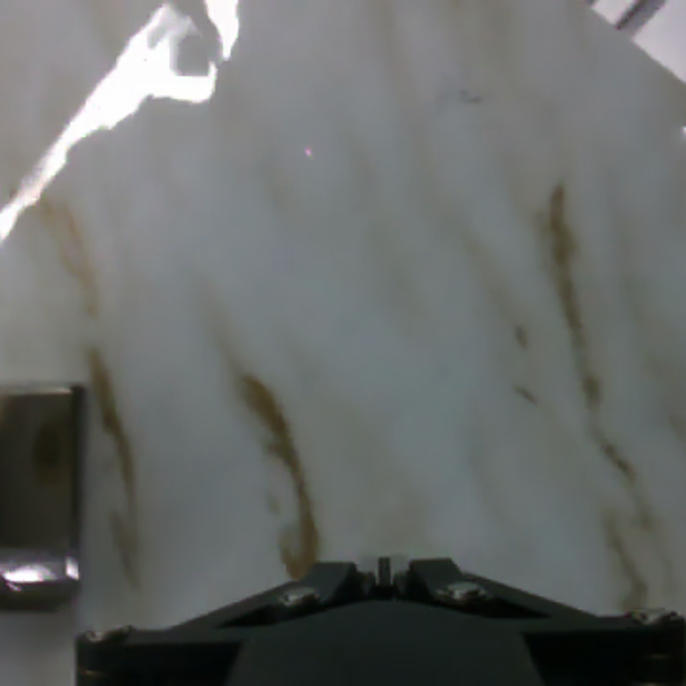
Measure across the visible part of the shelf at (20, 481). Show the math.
Actual size: about 9.8 cm
Edge pixels: (16, 610), (24, 388)
Size in the image = sqrt((24 - 16)^2 + (610 - 388)^2) = 222 px
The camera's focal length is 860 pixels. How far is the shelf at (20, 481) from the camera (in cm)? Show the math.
Distance from the camera = focal length * actual size / size in the image = 860 * 9.8 / 222 = 38.0 cm
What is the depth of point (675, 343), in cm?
34.7
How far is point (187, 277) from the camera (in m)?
0.381
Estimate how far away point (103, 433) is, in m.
0.383
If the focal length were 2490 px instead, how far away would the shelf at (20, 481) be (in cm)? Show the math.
Distance from the camera = focal length * actual size / size in the image = 2490 * 9.8 / 222 = 109.9 cm
